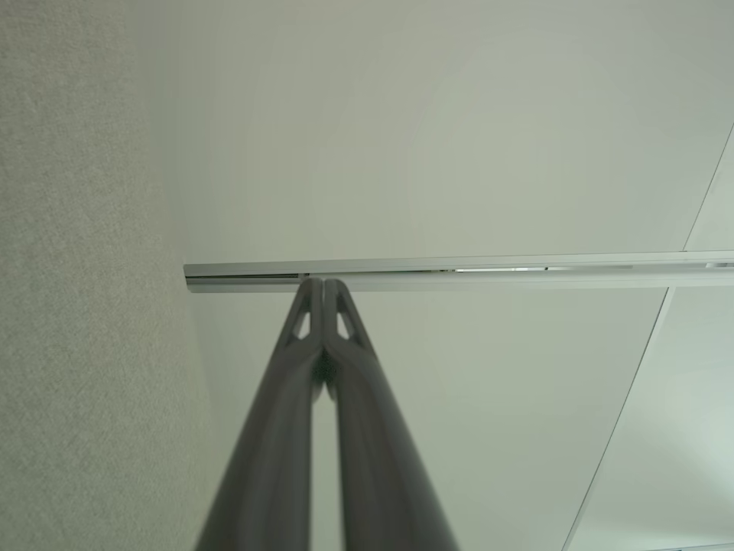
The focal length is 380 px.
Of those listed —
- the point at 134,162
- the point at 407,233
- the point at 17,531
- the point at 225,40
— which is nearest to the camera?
the point at 17,531

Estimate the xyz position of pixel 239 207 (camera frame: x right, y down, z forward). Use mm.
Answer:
(-231, -124, 661)

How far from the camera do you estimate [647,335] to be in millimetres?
859

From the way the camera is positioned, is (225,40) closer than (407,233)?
Yes

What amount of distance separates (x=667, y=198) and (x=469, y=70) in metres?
0.463

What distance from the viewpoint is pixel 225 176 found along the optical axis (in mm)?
636

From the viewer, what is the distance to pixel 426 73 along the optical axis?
1.989 feet

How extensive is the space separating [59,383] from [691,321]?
1.107 m

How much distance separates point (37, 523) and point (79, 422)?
0.172ft

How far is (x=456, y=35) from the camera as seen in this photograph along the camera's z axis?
1.929 feet

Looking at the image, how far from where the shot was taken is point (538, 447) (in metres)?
0.942

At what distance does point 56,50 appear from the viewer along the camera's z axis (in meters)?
0.196

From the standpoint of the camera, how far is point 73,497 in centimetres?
19.8

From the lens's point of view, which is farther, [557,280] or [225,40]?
[557,280]

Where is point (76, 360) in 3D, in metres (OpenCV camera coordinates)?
(-0.173, 0.051, 0.206)

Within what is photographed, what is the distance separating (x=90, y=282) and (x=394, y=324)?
64.1 cm

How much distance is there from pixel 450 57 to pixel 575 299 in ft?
1.833

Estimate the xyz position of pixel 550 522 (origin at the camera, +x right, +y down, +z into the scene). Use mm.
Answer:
(493, 666, 1050)

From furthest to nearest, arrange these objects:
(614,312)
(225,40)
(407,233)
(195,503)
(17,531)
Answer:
(614,312)
(407,233)
(225,40)
(195,503)
(17,531)

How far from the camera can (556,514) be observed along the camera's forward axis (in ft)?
3.417

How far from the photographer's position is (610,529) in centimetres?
110.7

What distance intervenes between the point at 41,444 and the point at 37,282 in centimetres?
8.5

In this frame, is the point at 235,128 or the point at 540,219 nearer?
the point at 235,128
